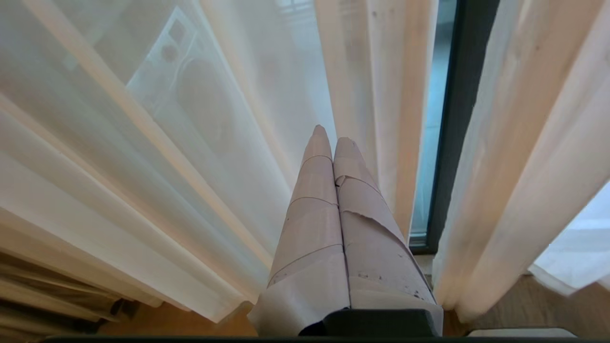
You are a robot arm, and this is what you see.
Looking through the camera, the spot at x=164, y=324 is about 1.49 m away.
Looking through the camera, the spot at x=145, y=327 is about 1.50 m away.
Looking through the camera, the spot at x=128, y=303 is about 1.60 m away.
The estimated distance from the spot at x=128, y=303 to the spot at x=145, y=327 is 0.19 m.
